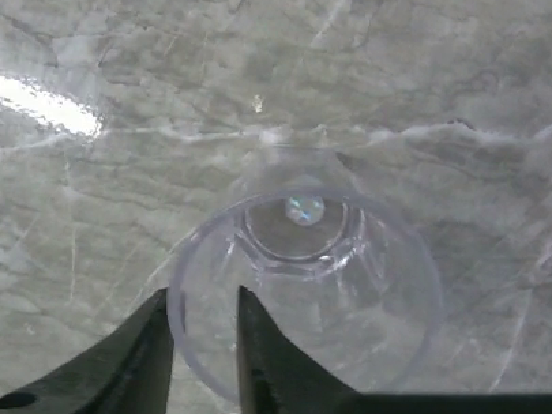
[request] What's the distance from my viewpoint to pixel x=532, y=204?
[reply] Pixel x=532, y=204 sits about 192 millimetres away.
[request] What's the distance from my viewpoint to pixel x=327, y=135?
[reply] Pixel x=327, y=135 sits about 184 millimetres away.
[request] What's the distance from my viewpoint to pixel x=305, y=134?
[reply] Pixel x=305, y=134 sits about 184 millimetres away.
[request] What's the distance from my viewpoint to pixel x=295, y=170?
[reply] Pixel x=295, y=170 sits about 187 millimetres away.
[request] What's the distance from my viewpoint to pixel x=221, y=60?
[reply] Pixel x=221, y=60 sits about 175 millimetres away.
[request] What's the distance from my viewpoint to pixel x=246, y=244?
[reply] Pixel x=246, y=244 sits about 191 millimetres away.
